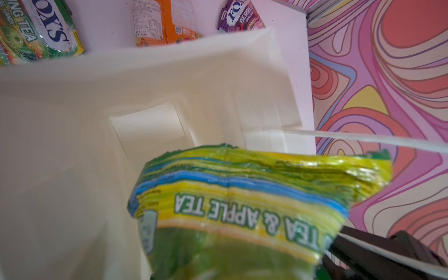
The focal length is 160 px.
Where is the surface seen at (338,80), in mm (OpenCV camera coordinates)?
(392, -185, 546)

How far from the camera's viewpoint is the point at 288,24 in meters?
0.509

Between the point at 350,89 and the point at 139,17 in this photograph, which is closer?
the point at 139,17

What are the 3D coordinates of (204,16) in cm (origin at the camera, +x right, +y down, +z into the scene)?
(-5.0, -26.7, 37.0)

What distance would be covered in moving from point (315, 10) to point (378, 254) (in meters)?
0.727

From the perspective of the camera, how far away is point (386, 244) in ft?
0.356

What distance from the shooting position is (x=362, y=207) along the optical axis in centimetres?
51.7

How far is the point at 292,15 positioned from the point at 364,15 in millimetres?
204

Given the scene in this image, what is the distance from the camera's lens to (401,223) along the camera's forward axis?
1.428 ft

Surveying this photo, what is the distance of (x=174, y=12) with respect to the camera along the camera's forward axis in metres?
0.294

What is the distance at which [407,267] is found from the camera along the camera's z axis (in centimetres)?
9.7

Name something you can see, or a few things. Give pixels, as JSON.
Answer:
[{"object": "glossy green-yellow crinkly candy pouch", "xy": [242, 206]}]

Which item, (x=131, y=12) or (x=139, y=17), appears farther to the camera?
(x=131, y=12)

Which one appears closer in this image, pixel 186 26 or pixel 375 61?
pixel 186 26

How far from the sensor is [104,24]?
279mm

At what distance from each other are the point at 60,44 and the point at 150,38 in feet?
0.416

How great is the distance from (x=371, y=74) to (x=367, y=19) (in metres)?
0.152

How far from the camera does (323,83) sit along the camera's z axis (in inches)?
23.26
